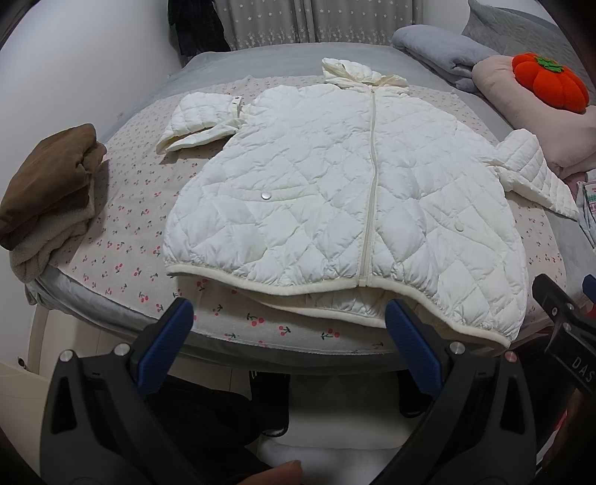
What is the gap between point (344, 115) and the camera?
382mm

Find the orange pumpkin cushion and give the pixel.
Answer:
[548, 82]

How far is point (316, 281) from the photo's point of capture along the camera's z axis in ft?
0.612

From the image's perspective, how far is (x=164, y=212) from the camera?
32.0cm

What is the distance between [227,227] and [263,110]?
0.323 meters

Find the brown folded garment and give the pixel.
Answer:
(48, 183)

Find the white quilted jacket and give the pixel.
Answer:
(335, 194)

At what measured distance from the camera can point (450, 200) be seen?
0.241 m

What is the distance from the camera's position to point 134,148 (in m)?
0.487

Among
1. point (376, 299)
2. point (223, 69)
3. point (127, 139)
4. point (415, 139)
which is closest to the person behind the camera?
point (376, 299)

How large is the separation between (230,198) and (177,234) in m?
0.072

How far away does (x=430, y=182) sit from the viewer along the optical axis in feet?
0.851

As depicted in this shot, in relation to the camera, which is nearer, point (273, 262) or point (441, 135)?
point (273, 262)

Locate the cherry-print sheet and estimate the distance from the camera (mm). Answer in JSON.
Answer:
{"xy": [123, 239], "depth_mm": 301}

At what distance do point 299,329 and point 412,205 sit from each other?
0.164 m

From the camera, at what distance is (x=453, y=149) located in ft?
1.021

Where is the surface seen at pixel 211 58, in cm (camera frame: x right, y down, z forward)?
(-52.9, -122.6, 112.7)

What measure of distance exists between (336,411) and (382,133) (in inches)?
26.50

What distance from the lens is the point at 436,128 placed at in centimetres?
34.6

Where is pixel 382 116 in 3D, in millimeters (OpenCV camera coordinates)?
(182, -240, 377)

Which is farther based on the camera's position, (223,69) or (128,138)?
(223,69)
